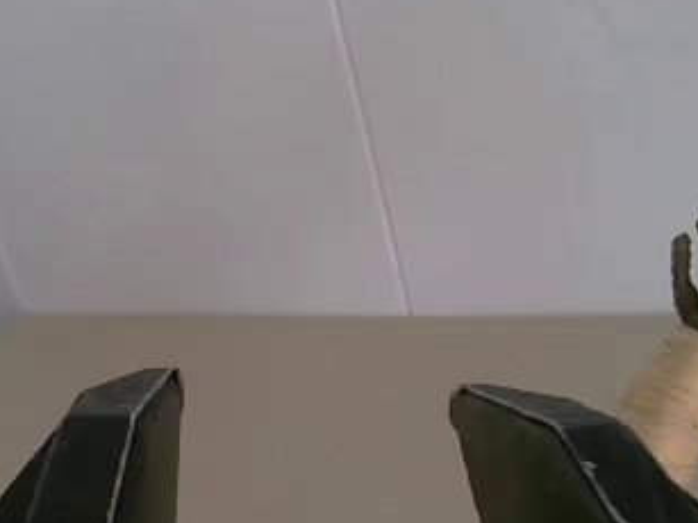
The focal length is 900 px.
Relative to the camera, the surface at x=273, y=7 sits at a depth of 612 mm.
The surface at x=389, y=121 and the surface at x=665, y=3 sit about 180 mm from each other.
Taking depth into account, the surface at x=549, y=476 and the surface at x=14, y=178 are 781 mm apart.
